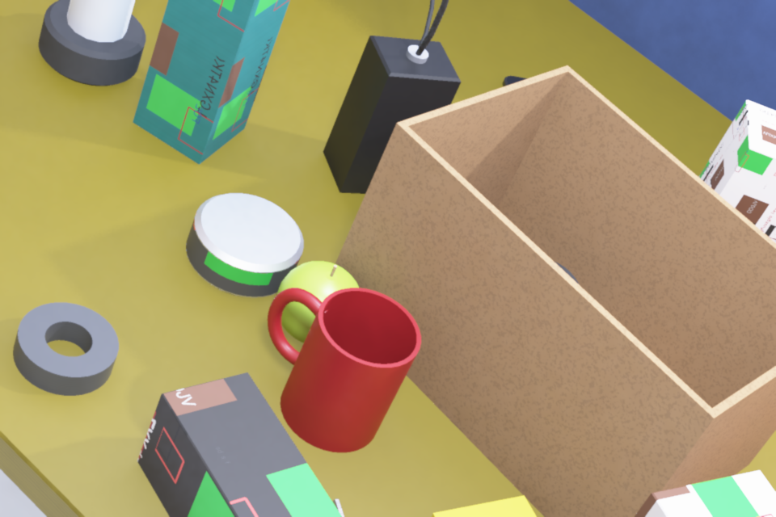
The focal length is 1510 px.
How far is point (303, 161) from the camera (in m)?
1.27
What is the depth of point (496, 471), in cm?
108.5
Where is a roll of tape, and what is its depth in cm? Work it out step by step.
Location: (57, 366)
Opposite edges: (17, 335), (114, 363)
Apparent span = √((114 - 17)² + (363 - 335)²) = 101 px
Physical span ≈ 6.6 cm
Depth = focal length × physical span / apparent span = 1510 × 6.6 / 101 = 98.7 cm
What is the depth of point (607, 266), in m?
1.21
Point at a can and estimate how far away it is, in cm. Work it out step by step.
Location: (243, 245)
Opposite edges: (192, 227), (297, 263)
Apparent span = √((297 - 192)² + (263 - 227)²) = 111 px
Physical span ≈ 8.3 cm
Depth = focal length × physical span / apparent span = 1510 × 8.3 / 111 = 112.9 cm
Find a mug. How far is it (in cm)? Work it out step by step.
Location: (337, 381)
Opposite edges: (344, 288), (344, 451)
Apparent span = 451 - 288 = 163 px
Physical span ≈ 11.4 cm
Depth = focal length × physical span / apparent span = 1510 × 11.4 / 163 = 105.6 cm
